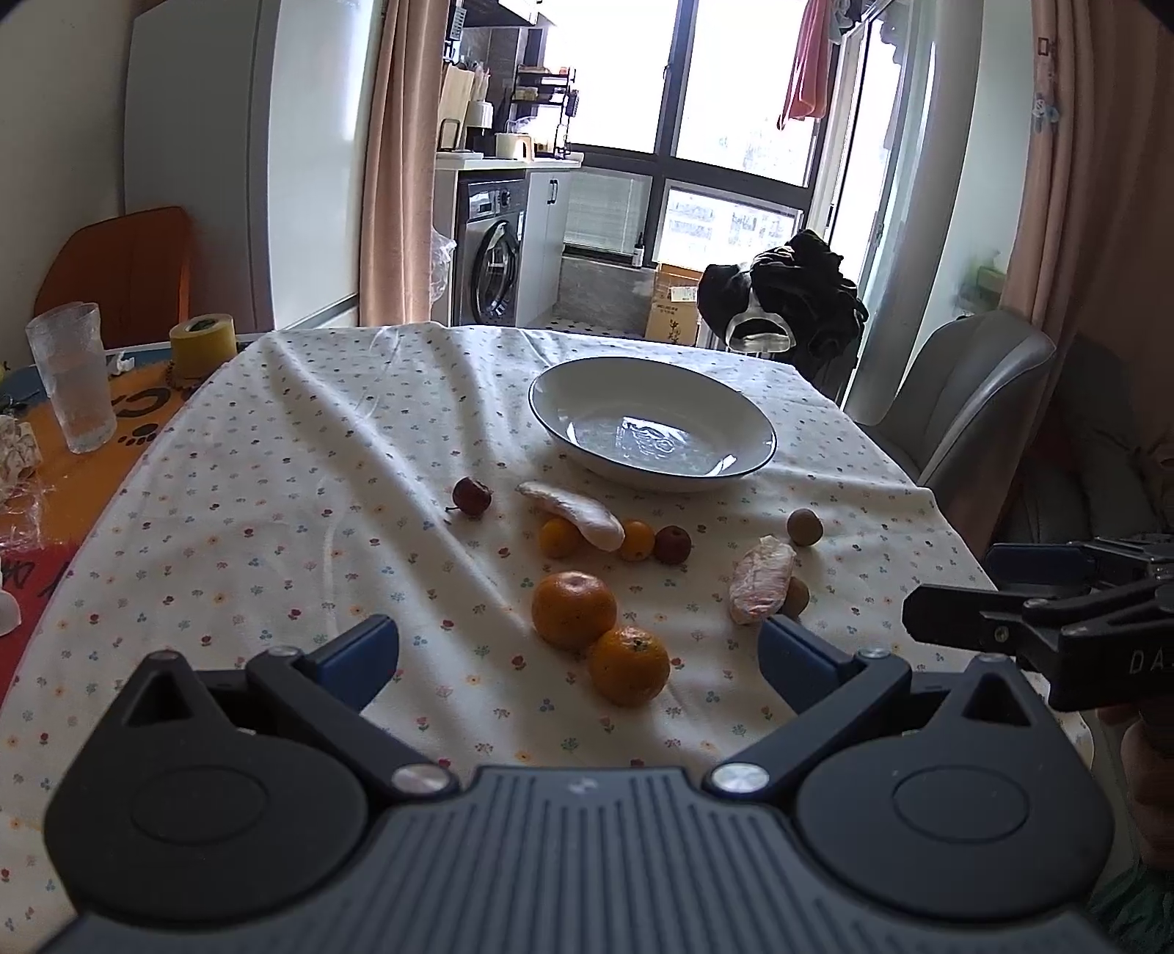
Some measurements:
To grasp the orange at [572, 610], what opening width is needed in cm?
4.4 cm
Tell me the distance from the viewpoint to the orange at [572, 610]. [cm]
26.7 cm
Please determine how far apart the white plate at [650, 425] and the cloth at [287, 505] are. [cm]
31.3 cm
